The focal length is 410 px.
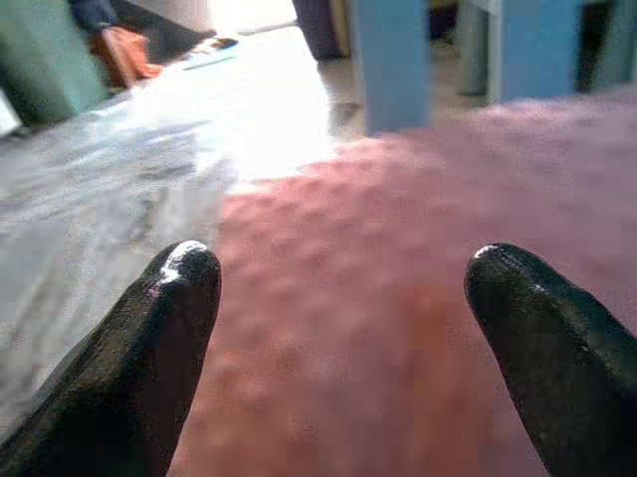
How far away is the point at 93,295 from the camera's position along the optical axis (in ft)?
2.637

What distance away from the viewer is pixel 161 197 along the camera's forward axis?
1.023 metres

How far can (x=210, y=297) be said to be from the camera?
9.5 cm

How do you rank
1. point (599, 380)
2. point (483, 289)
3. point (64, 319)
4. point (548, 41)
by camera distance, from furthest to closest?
1. point (64, 319)
2. point (548, 41)
3. point (483, 289)
4. point (599, 380)

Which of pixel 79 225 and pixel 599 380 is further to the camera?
pixel 79 225

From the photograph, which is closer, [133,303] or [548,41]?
[133,303]

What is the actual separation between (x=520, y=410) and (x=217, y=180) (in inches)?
40.05

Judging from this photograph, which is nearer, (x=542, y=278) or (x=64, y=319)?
(x=542, y=278)

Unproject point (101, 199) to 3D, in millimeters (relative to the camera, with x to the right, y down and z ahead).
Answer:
(-583, -114, 1071)

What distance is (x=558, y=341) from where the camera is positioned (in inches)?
2.71

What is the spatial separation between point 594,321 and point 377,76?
0.244 m

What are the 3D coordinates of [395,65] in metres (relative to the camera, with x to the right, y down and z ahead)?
(0.050, -0.119, 0.270)

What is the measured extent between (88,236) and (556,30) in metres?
0.993

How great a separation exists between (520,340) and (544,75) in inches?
9.43

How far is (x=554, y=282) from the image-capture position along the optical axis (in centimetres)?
7.6

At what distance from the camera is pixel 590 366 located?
62 millimetres

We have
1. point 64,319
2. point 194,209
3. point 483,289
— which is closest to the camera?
point 483,289

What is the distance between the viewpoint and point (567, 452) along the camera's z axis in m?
0.069

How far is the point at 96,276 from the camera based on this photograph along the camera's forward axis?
0.841 meters

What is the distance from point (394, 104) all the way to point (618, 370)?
0.801 feet

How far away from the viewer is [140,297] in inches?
2.85

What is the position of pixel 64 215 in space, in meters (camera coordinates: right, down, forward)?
(-0.661, -0.070, 1.039)
